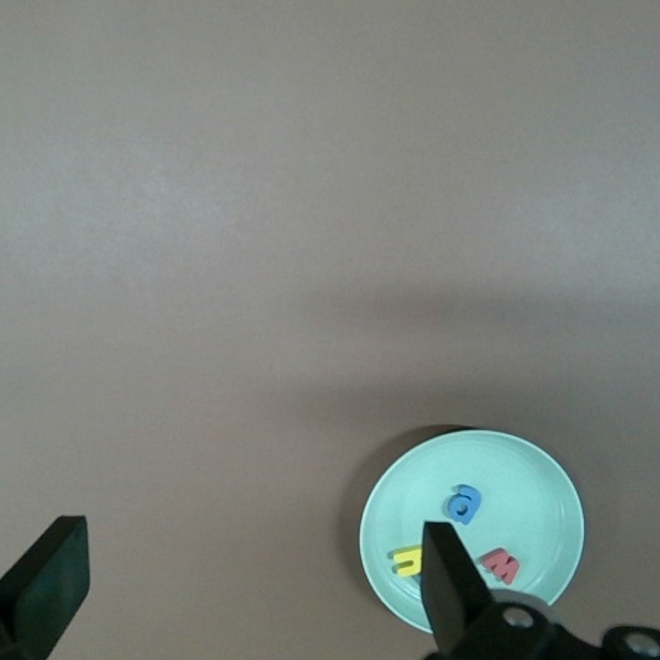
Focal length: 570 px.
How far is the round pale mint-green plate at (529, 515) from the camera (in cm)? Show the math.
True size ≈ 19.6 cm
Opposite edges: (361, 549), (578, 501)
Apparent size = √((578 − 361)² + (549 − 501)²) = 222 px
Depth = focal length × true size ÷ apparent size = 570 × 19.6 ÷ 222 = 50.3 cm
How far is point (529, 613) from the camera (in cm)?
10.4
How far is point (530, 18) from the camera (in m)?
0.469
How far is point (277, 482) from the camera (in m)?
0.524
